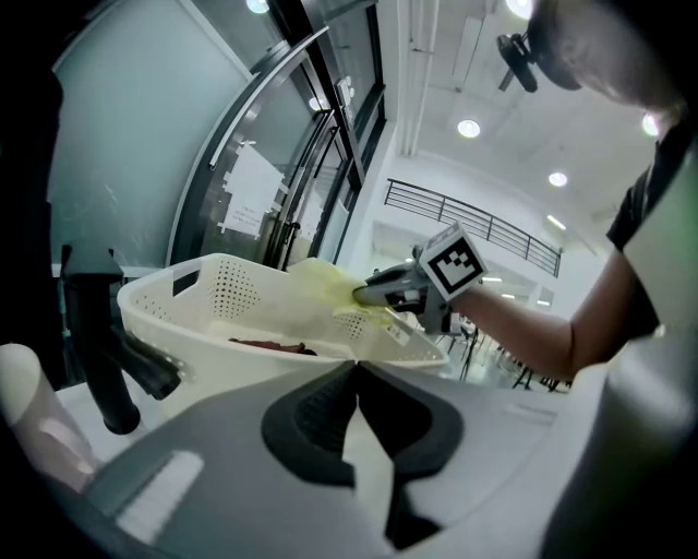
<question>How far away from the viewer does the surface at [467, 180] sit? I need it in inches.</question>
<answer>123.7</answer>
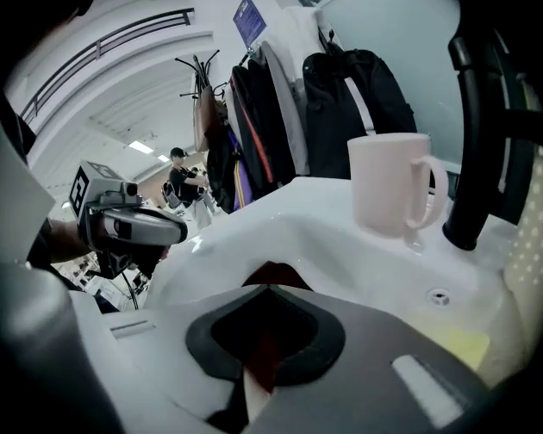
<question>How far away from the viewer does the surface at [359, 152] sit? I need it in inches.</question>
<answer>3.8</answer>
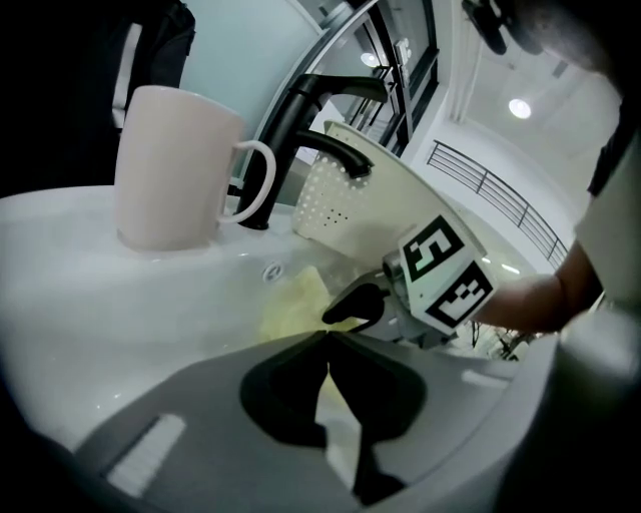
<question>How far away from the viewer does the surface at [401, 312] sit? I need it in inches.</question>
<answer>5.3</answer>
